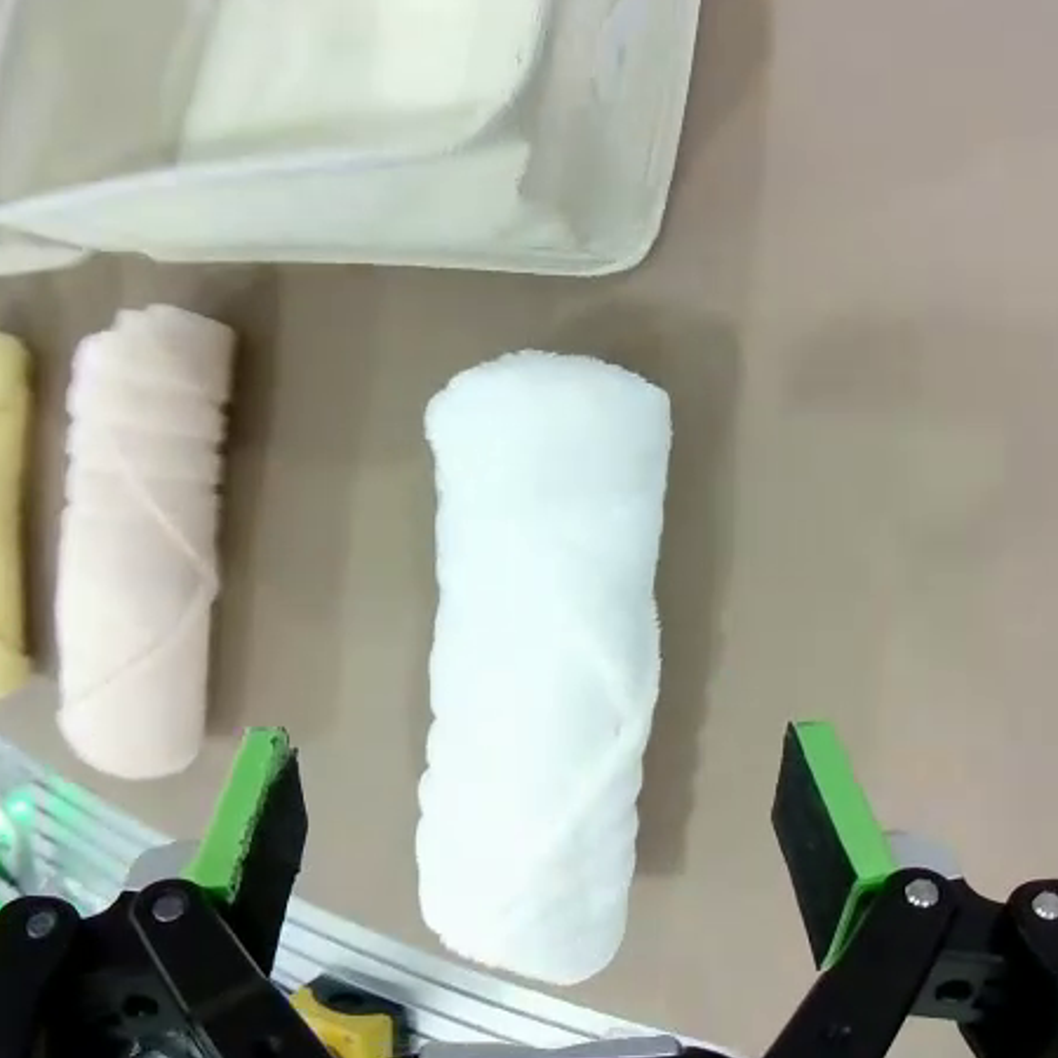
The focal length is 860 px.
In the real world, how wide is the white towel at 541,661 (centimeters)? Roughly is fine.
About 8 cm.
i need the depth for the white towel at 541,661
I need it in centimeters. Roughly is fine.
About 26 cm.
